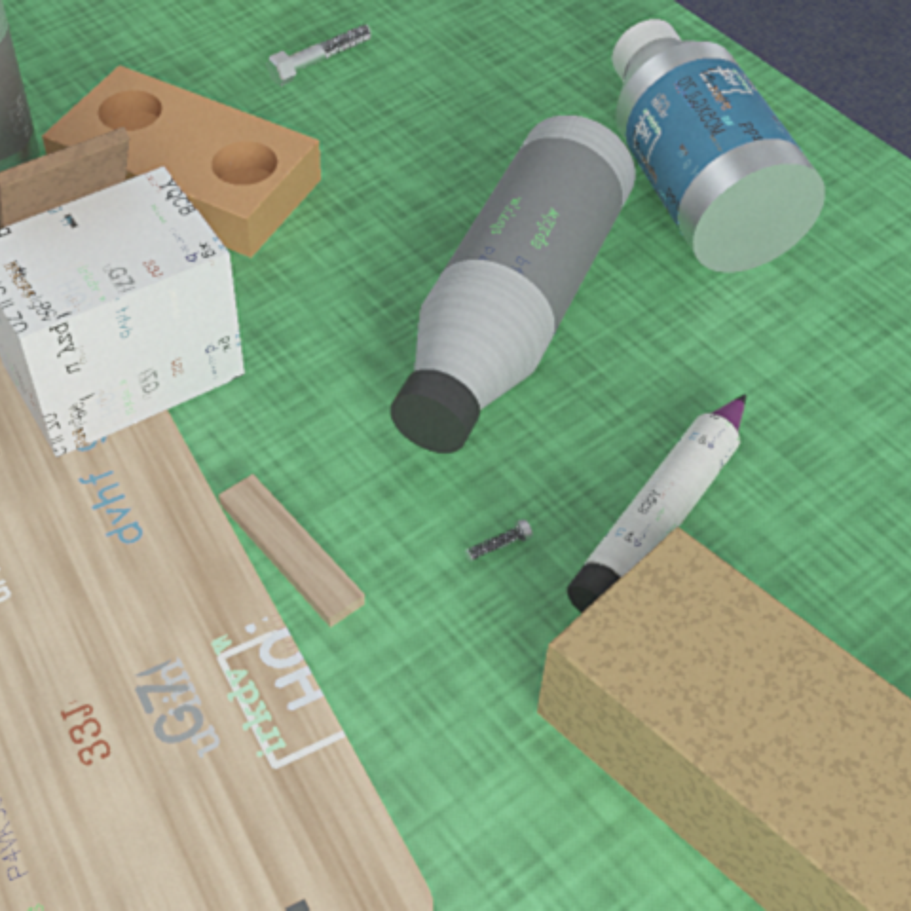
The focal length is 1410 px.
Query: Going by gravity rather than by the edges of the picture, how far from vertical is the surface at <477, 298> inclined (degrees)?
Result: 71
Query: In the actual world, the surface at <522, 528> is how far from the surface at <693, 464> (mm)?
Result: 65
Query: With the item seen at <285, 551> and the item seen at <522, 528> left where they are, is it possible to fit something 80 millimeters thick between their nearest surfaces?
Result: no
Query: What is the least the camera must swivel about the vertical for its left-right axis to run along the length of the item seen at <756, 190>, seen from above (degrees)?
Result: 71
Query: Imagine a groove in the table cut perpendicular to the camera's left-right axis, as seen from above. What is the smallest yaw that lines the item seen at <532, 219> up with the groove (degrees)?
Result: 21
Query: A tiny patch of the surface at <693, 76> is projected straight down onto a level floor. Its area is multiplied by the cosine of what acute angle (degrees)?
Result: 13
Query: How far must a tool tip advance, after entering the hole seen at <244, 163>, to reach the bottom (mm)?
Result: 14
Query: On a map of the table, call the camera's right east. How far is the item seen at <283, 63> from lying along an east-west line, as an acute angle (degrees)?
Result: 37
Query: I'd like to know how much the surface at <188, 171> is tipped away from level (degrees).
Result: 0
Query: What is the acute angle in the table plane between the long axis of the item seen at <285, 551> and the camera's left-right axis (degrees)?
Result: 50
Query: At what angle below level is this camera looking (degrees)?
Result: 52
